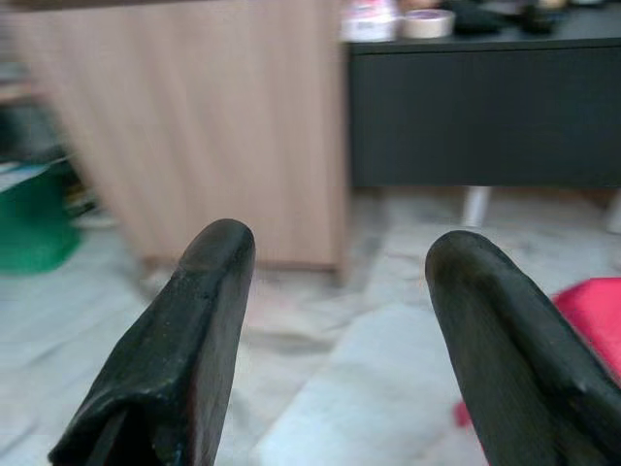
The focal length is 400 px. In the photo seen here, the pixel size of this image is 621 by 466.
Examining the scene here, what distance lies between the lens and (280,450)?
0.78 meters

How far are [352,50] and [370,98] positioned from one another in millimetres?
109

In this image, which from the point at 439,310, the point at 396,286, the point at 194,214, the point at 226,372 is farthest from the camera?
the point at 396,286

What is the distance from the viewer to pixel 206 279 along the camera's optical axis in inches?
2.78

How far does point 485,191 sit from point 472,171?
189 mm

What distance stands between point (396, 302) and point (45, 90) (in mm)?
923

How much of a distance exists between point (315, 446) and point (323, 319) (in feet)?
0.98

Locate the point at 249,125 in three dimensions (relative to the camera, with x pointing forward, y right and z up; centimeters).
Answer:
(76.3, -12.5, 20.7)

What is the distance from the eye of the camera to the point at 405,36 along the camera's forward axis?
834 mm

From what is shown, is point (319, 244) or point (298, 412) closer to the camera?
point (298, 412)

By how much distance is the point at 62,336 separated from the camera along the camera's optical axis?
1002 mm

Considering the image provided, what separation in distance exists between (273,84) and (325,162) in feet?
0.61

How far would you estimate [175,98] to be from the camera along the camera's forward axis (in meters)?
0.74

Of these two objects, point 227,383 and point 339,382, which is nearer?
point 227,383

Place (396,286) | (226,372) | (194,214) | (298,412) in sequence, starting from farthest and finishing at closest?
(396,286) → (194,214) → (298,412) → (226,372)

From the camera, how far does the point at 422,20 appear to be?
0.81 m

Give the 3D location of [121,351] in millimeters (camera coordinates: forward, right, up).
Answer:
(61, -30, -19)

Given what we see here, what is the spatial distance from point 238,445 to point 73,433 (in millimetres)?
839

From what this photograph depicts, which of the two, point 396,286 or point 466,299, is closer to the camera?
point 466,299

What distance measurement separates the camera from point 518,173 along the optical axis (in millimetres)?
963

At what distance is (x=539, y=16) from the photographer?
826mm

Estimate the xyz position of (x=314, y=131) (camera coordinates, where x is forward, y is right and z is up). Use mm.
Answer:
(758, 2, 194)

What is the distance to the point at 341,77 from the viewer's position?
2.594 feet
